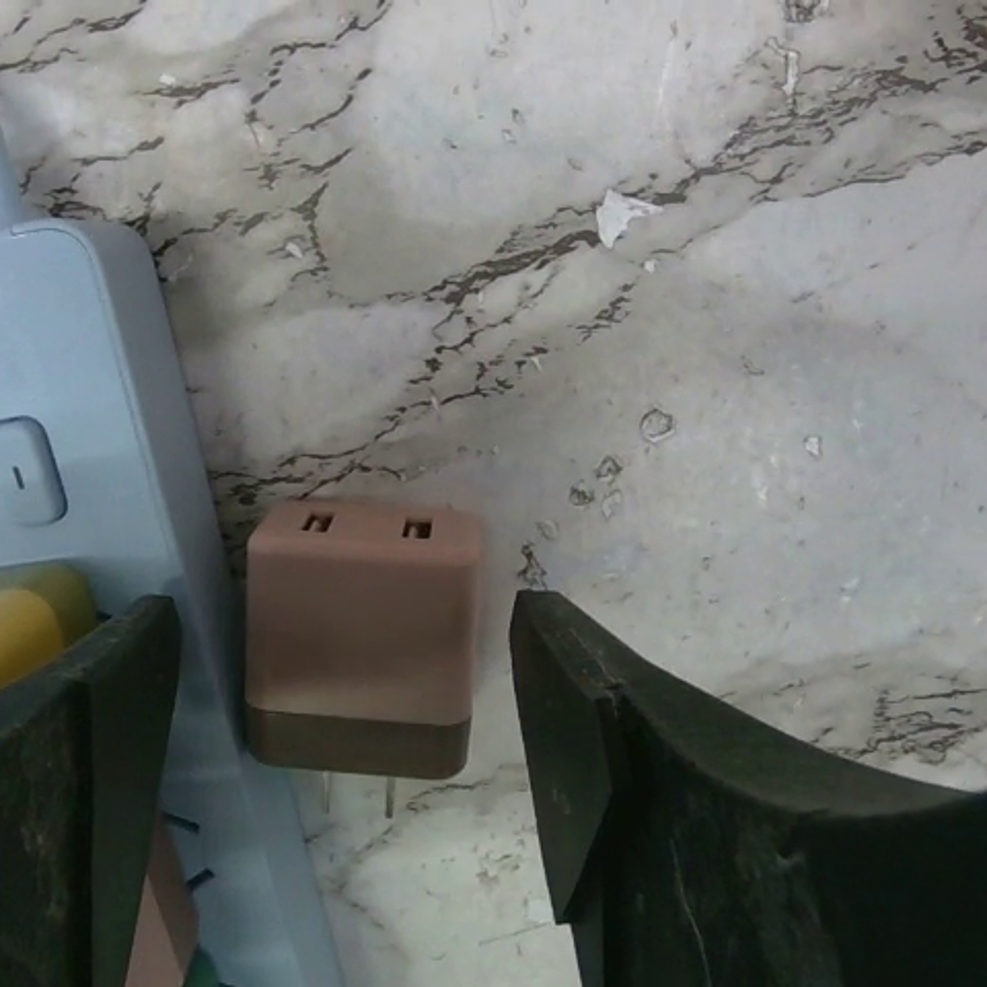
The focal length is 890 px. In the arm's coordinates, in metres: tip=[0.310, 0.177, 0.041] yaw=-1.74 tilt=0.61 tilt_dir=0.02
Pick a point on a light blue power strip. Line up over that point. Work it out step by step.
Light blue power strip: at (9, 317)
Going straight down, the gripper lands at: (350, 604)
Error right in the image ~ -0.052 m
Error up in the image ~ 0.048 m
Image right, in the arm's axes = (cos(yaw), sin(yaw)) = (cos(-1.74), sin(-1.74)) = (-0.168, -0.986)
Image up, in the arm's axes = (-sin(yaw), cos(yaw)) = (0.986, -0.168)
Move = error right * image right + error up * image up = -0.052 * (-0.168, -0.986) + 0.048 * (0.986, -0.168) = (0.056, 0.043) m
Goal = tip + move = (0.310, 0.177) + (0.056, 0.043) = (0.366, 0.220) m
Length of the move = sqrt(0.056**2 + 0.043**2) = 0.071 m
Lined up to begin with (within 0.02 m)? 0.071 >= 0.02, so no
